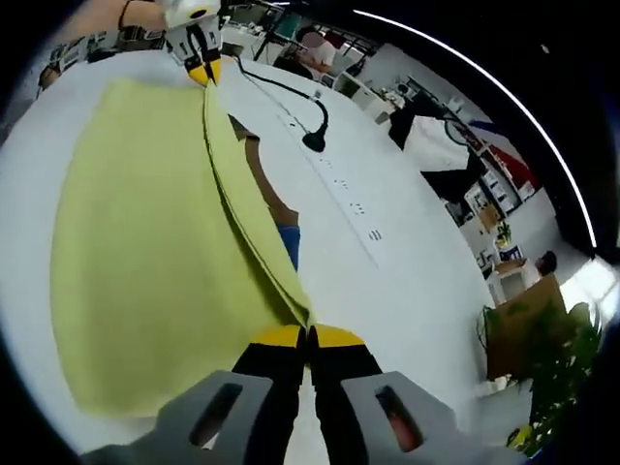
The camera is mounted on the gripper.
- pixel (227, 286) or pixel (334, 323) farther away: pixel (334, 323)
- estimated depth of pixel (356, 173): 0.33 m
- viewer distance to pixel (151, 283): 0.09 m
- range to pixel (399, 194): 0.39 m
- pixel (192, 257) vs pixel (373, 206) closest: pixel (192, 257)
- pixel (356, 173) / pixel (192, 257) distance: 0.29 m
